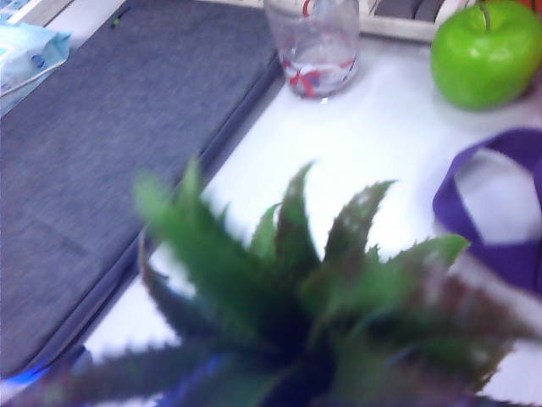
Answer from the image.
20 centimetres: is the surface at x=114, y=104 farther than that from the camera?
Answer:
Yep.
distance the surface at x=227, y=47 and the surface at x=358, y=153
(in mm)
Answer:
About 186 millimetres, straight-line.
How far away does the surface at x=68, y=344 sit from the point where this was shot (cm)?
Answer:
Approximately 29.2 centimetres.
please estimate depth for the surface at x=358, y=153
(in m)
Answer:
Somewhere near 0.330 metres.
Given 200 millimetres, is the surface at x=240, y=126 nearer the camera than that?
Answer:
Nope.
